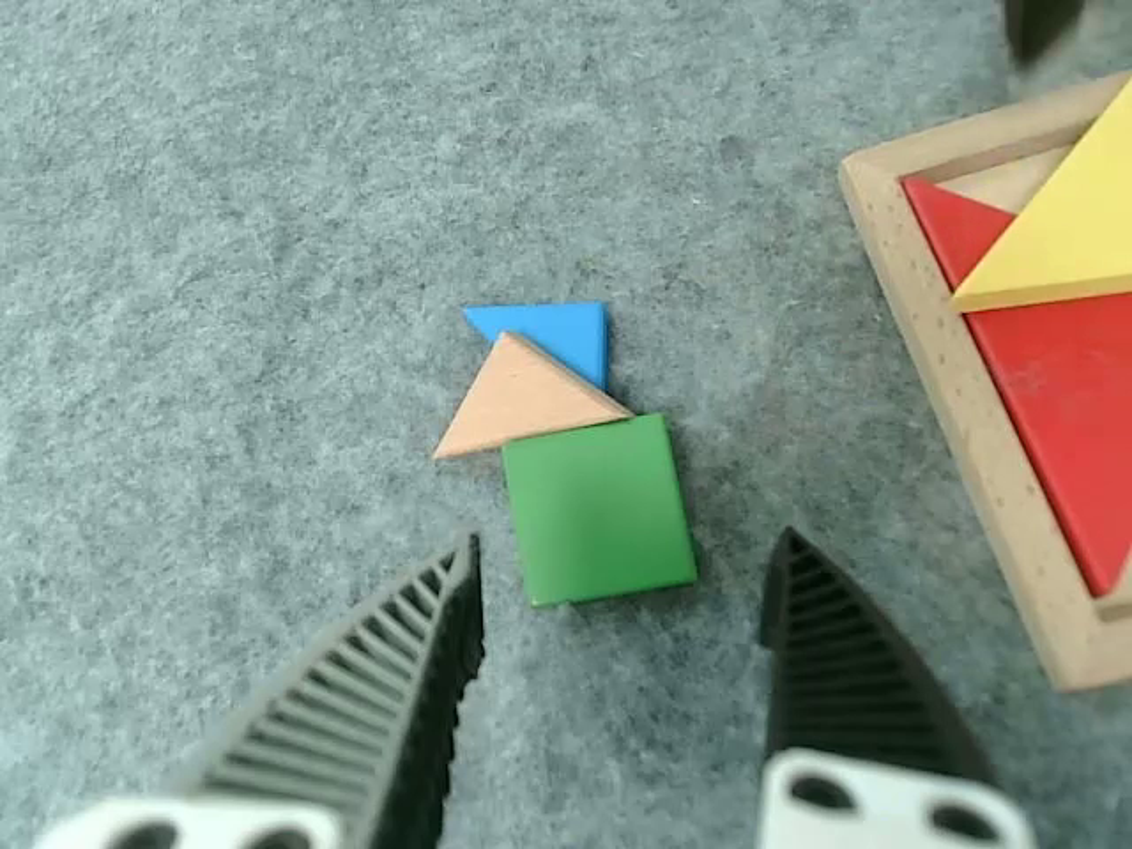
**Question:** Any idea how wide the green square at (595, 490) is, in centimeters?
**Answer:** 3.2

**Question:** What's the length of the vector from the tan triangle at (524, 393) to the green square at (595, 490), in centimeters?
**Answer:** 2.4

